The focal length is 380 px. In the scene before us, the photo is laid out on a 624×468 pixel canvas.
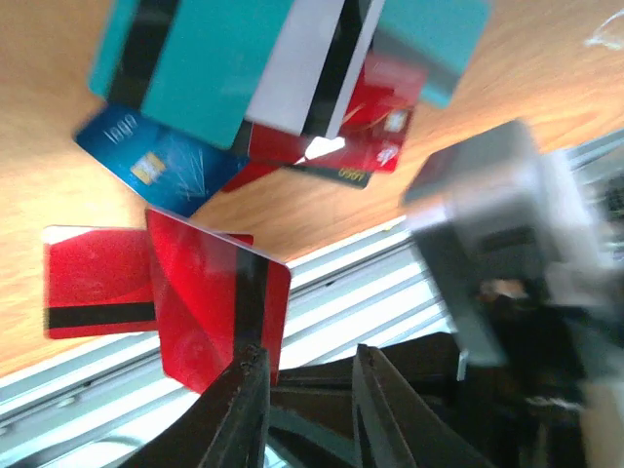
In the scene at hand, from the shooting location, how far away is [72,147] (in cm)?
13.6

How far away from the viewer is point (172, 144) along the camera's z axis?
15.0 centimetres

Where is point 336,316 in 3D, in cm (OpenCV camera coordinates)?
(1.8, 5.3, 24.0)

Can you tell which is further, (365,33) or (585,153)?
(585,153)

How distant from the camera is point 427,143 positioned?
0.696 feet

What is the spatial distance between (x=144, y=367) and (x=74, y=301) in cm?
6.2

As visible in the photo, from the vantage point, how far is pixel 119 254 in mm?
161

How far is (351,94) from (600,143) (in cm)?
23.9

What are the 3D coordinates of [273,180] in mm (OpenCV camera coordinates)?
(-17, -23, 178)

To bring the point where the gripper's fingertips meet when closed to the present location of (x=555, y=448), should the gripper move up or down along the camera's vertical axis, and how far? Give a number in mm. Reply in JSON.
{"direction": "down", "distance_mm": 17}

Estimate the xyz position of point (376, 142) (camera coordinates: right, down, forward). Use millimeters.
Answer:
(34, -45, 194)

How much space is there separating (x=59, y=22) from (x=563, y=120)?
11.36 inches

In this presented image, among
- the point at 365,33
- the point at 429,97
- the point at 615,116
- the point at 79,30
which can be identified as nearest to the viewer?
the point at 79,30

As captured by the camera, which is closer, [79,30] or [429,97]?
[79,30]

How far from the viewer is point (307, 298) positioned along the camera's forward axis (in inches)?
9.13

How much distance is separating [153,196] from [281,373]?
0.09 meters

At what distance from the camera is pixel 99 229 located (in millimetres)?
152

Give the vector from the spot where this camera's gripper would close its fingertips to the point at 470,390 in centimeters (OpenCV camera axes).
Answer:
(4.3, 0.9, 0.7)

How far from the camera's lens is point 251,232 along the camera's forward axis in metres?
0.19

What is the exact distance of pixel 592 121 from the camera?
27.5 cm

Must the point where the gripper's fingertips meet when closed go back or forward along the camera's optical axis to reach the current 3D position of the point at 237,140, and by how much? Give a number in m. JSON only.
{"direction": "forward", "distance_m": 0.064}

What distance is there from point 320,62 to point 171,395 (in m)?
0.18

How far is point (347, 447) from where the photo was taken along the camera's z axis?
10.0cm

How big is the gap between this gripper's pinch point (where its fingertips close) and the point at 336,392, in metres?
0.03

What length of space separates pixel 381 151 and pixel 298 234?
0.199 feet

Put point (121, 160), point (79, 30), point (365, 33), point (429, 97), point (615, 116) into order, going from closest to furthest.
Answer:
point (79, 30) < point (121, 160) < point (365, 33) < point (429, 97) < point (615, 116)
